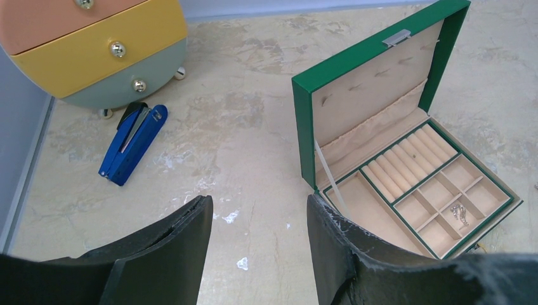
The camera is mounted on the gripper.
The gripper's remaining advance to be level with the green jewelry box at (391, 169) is 17 cm.
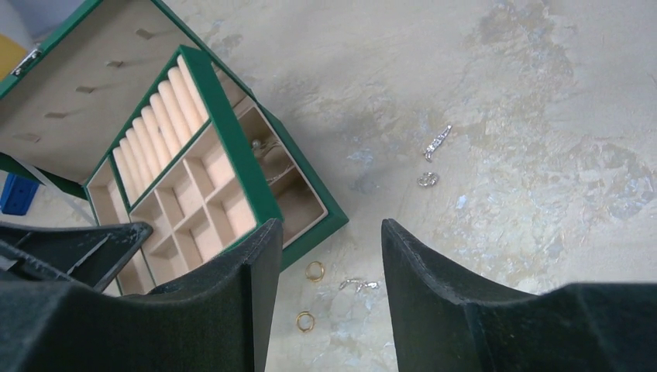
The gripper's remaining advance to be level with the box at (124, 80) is 22 cm.
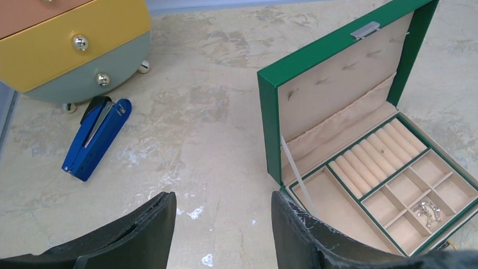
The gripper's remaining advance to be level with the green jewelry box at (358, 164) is 16 cm.
